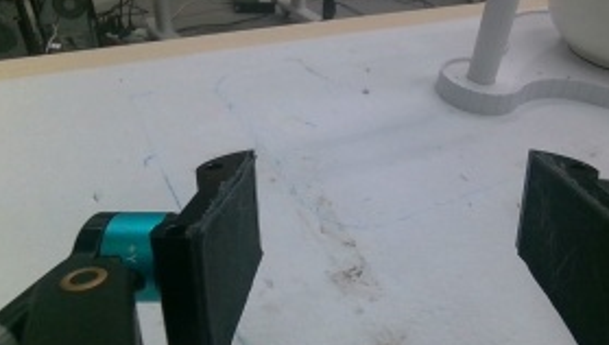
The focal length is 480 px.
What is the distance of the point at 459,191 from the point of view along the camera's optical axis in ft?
0.812

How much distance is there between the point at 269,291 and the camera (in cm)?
19.3

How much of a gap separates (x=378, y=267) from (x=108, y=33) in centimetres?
182.1

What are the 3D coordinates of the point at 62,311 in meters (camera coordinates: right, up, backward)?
(-0.032, -0.019, -0.066)

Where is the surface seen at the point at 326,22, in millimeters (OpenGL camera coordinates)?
(20, 133, -424)

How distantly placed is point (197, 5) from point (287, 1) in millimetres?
402

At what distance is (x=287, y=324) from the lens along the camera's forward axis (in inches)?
7.14

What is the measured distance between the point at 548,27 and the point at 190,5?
1969 millimetres

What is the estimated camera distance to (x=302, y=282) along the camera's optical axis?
0.647ft

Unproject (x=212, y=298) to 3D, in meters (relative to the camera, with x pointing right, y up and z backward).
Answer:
(-0.015, -0.021, -0.081)

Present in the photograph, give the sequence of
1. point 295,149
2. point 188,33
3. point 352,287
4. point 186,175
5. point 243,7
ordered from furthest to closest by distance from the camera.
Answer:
1. point 243,7
2. point 188,33
3. point 295,149
4. point 186,175
5. point 352,287

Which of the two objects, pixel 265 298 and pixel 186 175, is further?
pixel 186 175

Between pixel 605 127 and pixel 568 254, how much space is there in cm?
27.4

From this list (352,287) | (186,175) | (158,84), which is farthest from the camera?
(158,84)

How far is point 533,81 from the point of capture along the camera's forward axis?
0.326 m

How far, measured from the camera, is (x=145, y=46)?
365 mm

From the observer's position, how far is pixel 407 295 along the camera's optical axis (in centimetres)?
19.3

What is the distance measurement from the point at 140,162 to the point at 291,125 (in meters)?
0.088

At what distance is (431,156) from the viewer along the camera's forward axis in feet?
0.891

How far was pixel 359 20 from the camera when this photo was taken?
432 mm

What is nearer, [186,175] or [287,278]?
[287,278]

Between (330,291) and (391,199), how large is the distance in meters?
0.068
